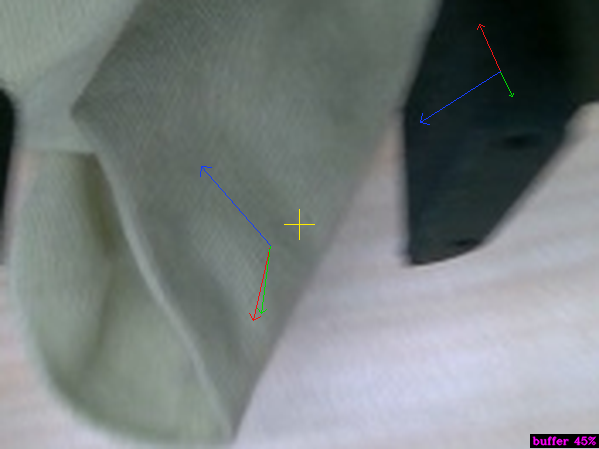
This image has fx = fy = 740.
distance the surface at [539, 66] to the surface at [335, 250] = 7.9 cm
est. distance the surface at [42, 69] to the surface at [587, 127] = 10.4 cm
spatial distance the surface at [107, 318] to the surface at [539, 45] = 8.6 cm
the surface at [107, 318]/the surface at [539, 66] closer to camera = the surface at [539, 66]
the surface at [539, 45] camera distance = 7.4 cm
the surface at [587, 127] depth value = 14.2 cm
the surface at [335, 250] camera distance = 14.8 cm
